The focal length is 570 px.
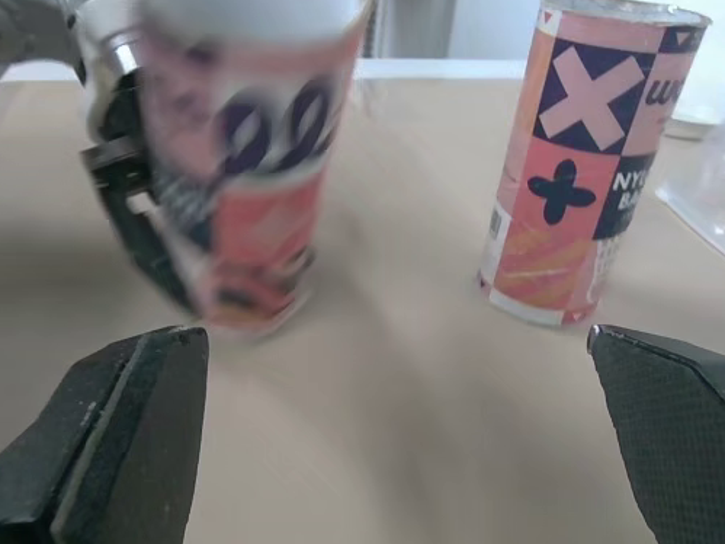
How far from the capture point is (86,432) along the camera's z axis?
6.1 centimetres

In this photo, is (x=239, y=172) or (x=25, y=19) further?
(x=25, y=19)

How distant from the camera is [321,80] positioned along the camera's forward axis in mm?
167

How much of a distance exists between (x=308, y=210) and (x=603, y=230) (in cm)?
13.9

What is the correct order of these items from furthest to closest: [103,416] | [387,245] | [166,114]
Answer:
[387,245], [166,114], [103,416]

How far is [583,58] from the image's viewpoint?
230mm

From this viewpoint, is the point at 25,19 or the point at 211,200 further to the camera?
the point at 25,19

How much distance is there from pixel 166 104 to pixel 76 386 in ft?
0.402

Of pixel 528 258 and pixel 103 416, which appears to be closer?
pixel 103 416

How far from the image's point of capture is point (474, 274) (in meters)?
0.322

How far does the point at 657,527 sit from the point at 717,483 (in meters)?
0.017

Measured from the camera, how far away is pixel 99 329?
0.252 meters

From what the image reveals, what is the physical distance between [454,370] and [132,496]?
0.671 feet

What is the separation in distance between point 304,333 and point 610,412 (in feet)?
0.592

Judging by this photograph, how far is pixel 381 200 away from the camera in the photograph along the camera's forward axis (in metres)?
0.390

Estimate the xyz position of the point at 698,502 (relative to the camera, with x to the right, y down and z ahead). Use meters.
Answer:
(0.043, 0.030, 0.073)

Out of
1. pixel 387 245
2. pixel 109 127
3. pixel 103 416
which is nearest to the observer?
pixel 103 416

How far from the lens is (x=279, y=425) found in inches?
8.57

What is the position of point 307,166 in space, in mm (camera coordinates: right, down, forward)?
(-18, -35, 188)

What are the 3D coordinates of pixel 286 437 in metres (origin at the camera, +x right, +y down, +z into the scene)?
(-0.029, 0.063, 0.213)

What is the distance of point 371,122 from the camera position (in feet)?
1.730

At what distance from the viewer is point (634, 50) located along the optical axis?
0.220 meters
